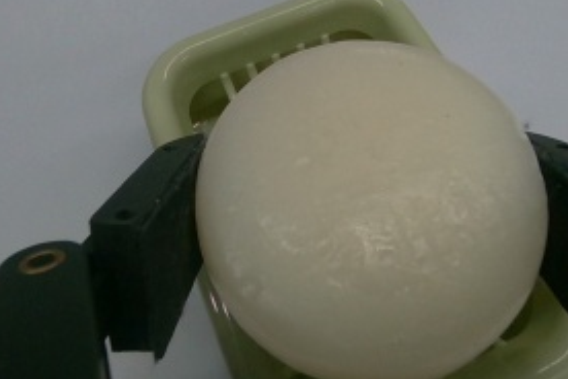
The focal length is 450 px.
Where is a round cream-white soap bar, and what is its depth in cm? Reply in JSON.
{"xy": [371, 219], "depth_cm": 7.0}
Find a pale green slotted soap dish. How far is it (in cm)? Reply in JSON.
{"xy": [188, 91], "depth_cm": 13.4}
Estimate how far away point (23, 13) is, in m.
0.18
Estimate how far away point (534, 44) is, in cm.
16.7
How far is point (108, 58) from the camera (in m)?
0.17
